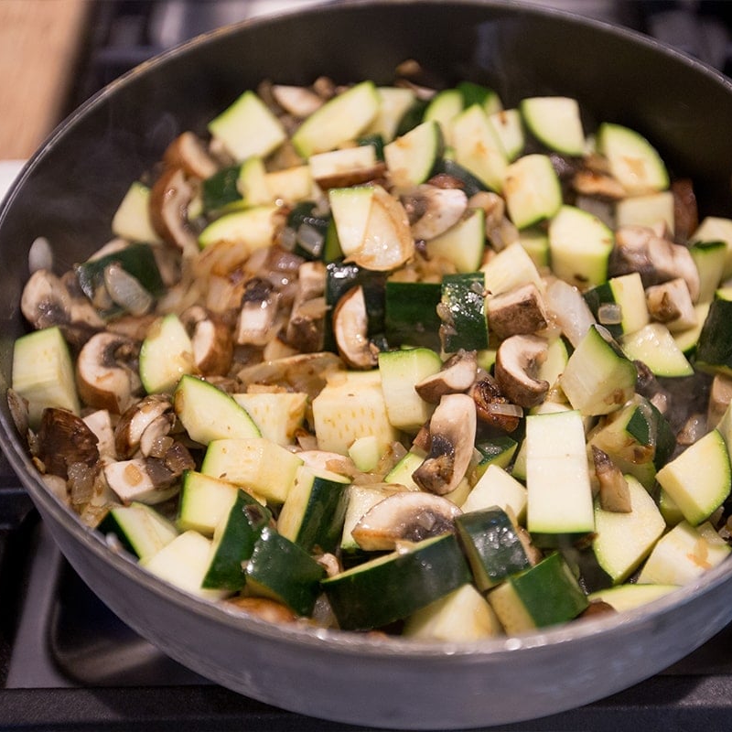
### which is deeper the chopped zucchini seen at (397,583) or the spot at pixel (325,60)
spot at pixel (325,60)

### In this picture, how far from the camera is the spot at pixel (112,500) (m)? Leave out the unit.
0.43

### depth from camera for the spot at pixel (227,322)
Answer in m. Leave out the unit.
0.48

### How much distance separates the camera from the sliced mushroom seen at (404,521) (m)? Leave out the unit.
0.39

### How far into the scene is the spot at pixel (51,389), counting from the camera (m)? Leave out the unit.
0.45

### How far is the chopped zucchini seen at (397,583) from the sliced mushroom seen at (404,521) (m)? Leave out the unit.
0.03

